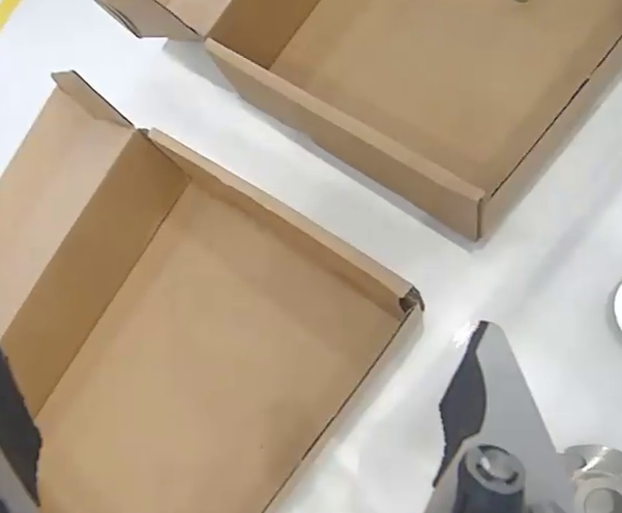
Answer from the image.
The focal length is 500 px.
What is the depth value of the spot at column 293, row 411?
31.9 centimetres
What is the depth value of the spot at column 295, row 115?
33.6 centimetres
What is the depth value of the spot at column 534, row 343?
29.6 centimetres
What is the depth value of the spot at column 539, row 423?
9.7 centimetres
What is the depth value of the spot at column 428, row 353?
30.9 centimetres
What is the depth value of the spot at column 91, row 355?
37.5 centimetres
